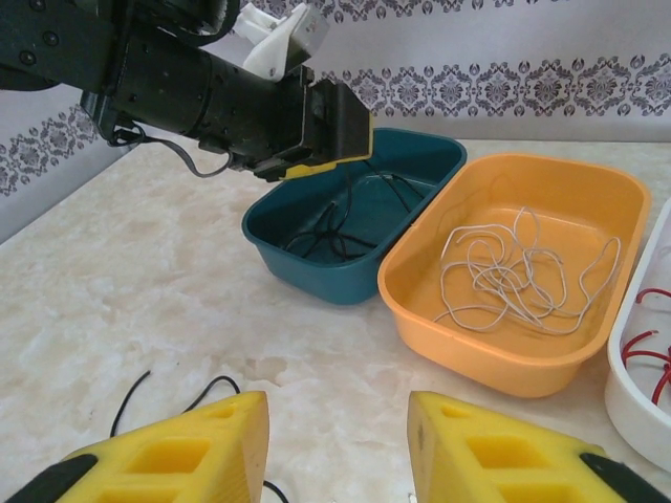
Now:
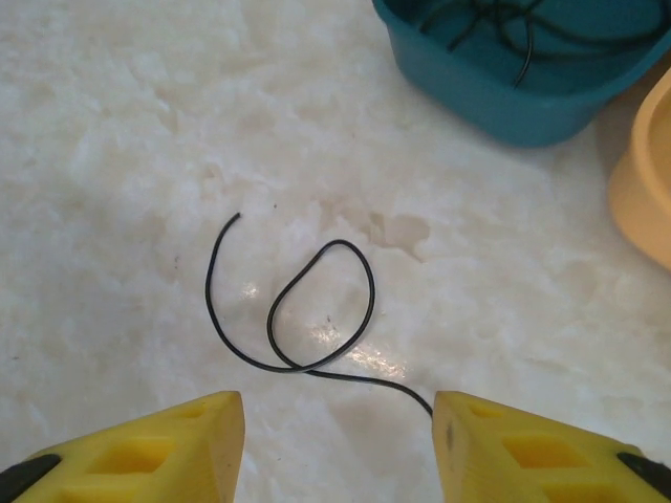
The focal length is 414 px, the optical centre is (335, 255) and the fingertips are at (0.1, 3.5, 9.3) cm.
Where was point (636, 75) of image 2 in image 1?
[386, 242]
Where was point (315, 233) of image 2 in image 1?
[204, 377]
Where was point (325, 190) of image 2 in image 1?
[216, 348]
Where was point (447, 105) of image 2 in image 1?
[298, 286]
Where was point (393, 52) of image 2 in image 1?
[263, 260]
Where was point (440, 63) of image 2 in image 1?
[290, 259]
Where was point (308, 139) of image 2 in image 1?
[207, 318]
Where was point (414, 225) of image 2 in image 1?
[276, 363]
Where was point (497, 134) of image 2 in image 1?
[327, 298]
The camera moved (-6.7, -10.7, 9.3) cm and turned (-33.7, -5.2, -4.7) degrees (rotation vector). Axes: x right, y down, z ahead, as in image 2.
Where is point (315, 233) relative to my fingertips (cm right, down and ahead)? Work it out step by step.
In image 1: (204, 377)
Lens distortion: small
Corrected for the turn = (204, 377) rotated by (33.7, 5.2, 4.7) degrees = (245, 117)
Disparity in y = 117 - 233 = -116 px
Pixels from centre = 117 - 255 = -138 px
Depth = (focal length * move down - pixels from centre * move ahead) / disparity = (414 * (-10.7) - (-138) * 9.3) / (-116) = (-4429.8 - (-1283.4)) / (-116) = -3146.4 / (-116) = 27.1 cm
Right of the camera = (x - centre x) * depth / focal length = (315 - 335) * 27.1 / 414 = -1.3 cm
Down from the camera = (y - centre y) * depth / focal length = (233 - 255) * 27.1 / 414 = -1.4 cm
Offset = (right, down, depth) - fingertips = (-1.3, -1.4, 27.1) - (0.1, 3.5, 9.3) = (-1.4, -4.9, 17.8) cm
If I closed now, would that point be between the fingertips? no
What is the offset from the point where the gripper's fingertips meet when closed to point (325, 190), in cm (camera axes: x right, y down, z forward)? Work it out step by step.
In image 1: (216, 348)
Lens distortion: small
Corrected for the turn = (216, 348) rotated by (33.7, 5.2, 4.7) degrees = (255, 87)
Disparity in y = 87 - 190 = -103 px
Pixels from centre = 87 - 255 = -168 px
Depth = (focal length * move down - pixels from centre * move ahead) / disparity = (414 * (-10.7) - (-168) * 9.3) / (-103) = (-4429.8 - (-1562.4)) / (-103) = -2867.4 / (-103) = 27.8 cm
Right of the camera = (x - centre x) * depth / focal length = (325 - 335) * 27.8 / 414 = -0.7 cm
Down from the camera = (y - centre y) * depth / focal length = (190 - 255) * 27.8 / 414 = -4.4 cm
Offset = (right, down, depth) - fingertips = (-0.7, -4.4, 27.8) - (0.1, 3.5, 9.3) = (-0.8, -7.9, 18.5) cm
If I closed now, would that point be between the fingertips? no
